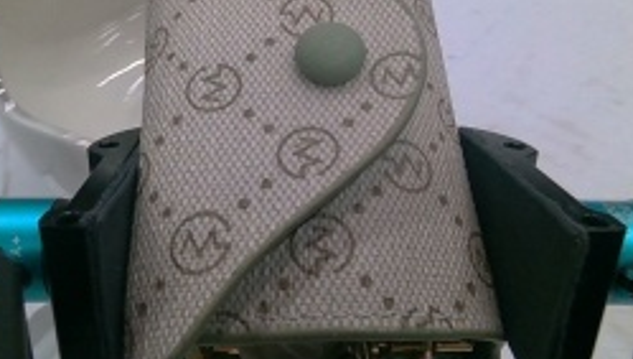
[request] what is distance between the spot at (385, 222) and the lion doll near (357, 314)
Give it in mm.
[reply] Not in the image
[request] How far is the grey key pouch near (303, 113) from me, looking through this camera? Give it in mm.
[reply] 73 mm
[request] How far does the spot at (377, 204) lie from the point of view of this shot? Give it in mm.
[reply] 73 mm
